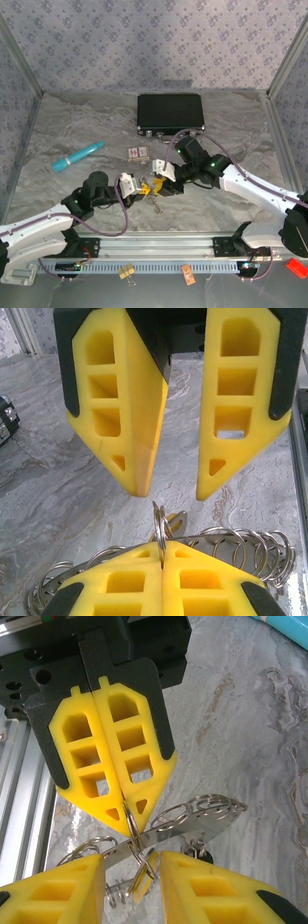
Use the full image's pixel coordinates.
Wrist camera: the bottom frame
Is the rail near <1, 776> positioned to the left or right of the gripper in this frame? left
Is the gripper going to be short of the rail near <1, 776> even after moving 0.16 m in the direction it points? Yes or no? yes
